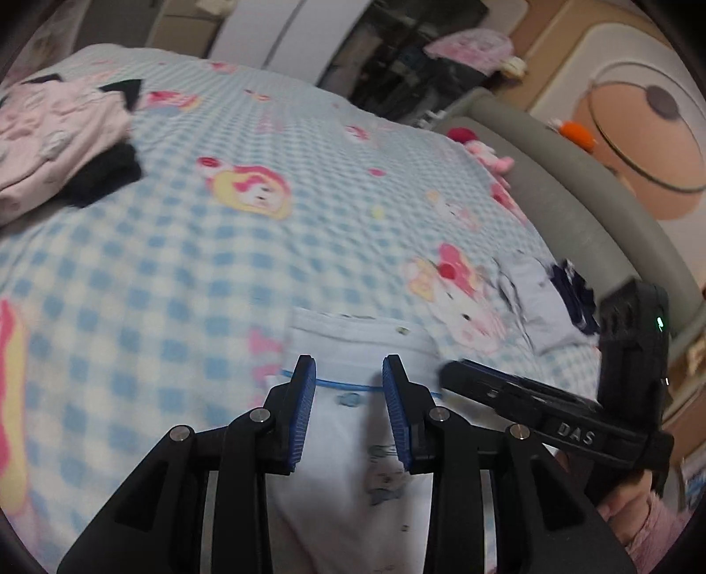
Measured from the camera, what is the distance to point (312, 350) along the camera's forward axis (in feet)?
0.545

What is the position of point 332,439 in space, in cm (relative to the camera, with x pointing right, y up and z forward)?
(-0.6, -7.1, 11.9)

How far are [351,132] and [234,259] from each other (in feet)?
2.090

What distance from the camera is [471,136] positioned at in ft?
3.058

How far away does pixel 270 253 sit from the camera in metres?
0.206

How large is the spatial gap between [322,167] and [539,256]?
616 mm

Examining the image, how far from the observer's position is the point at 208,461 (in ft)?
0.201

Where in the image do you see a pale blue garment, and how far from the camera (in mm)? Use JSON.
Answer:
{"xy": [353, 441], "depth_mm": 120}

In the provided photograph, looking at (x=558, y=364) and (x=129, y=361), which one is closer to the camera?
(x=129, y=361)

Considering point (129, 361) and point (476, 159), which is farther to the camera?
point (476, 159)

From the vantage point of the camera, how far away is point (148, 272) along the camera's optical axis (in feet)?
0.482

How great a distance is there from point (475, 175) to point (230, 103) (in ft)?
2.509

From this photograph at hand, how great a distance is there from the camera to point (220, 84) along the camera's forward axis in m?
0.522

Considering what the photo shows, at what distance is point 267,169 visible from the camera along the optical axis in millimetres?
313

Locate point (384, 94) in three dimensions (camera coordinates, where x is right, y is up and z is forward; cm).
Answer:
(28.5, 146.3, 160.8)

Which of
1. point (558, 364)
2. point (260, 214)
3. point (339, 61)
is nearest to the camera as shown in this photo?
point (260, 214)

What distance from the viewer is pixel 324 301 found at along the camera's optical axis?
8.54 inches

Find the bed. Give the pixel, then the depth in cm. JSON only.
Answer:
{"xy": [176, 274], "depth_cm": 16.0}

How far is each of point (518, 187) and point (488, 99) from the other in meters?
0.668
